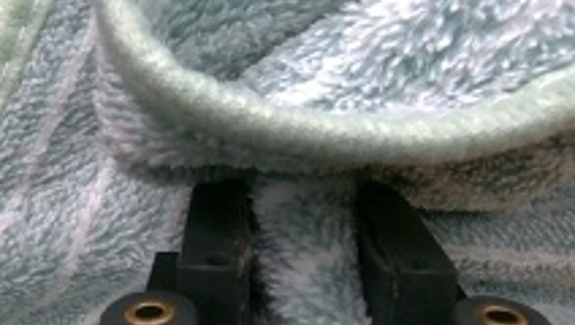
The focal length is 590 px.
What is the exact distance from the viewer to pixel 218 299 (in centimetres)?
7.3

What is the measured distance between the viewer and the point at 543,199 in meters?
0.104

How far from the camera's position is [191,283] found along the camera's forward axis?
0.239 feet

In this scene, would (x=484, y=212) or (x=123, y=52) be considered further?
(x=484, y=212)

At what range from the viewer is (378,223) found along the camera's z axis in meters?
0.088

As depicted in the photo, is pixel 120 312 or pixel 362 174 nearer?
pixel 120 312

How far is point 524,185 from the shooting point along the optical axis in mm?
98

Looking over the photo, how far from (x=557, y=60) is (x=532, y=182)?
0.024m

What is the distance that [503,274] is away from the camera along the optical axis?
0.106 meters

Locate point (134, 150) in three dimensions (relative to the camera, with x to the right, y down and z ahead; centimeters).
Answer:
(-2.3, -0.2, 8.7)

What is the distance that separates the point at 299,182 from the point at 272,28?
2.4cm

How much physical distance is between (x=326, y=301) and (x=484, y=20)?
44 mm

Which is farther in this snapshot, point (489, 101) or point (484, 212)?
point (484, 212)

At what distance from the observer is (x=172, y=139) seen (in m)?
0.085

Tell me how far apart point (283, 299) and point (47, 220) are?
4.0cm

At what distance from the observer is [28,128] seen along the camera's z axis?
8.9 cm

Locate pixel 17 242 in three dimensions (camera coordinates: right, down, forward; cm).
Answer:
(-4.3, 1.3, 9.0)

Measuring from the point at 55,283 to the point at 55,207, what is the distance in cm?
1.3

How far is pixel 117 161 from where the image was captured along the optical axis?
3.50 inches

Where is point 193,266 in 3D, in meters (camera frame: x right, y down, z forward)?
(-0.012, 0.013, 0.073)
